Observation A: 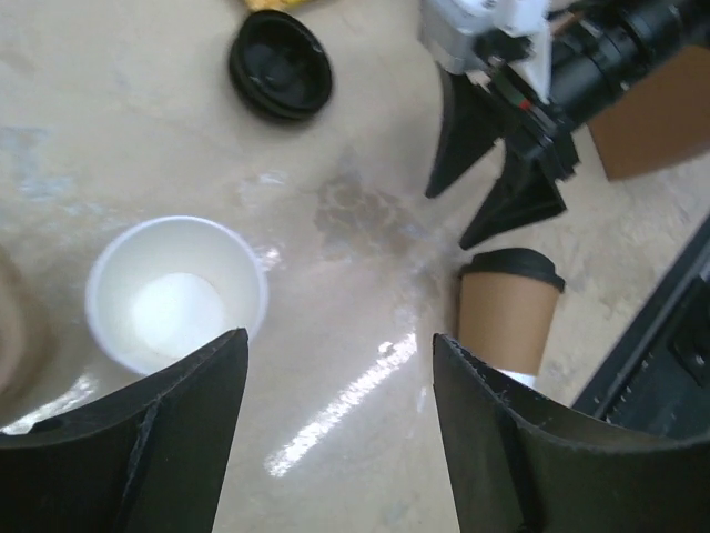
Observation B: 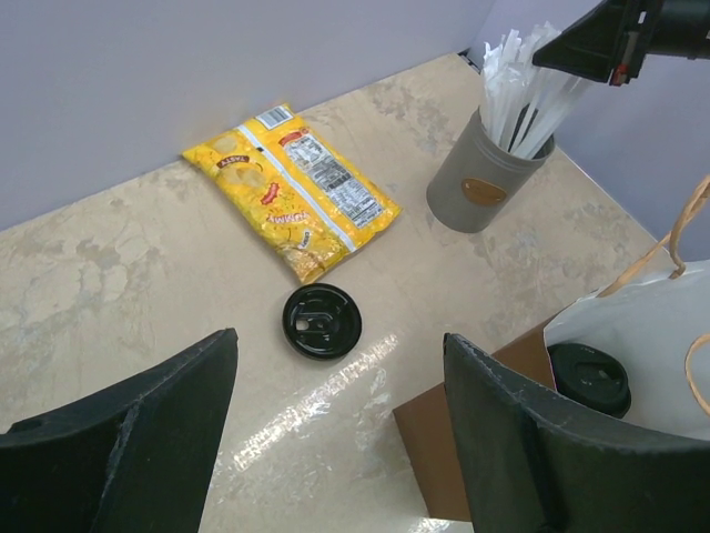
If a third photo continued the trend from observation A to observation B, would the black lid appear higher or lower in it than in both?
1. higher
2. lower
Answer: 2
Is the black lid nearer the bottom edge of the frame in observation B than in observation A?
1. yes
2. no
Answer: 1
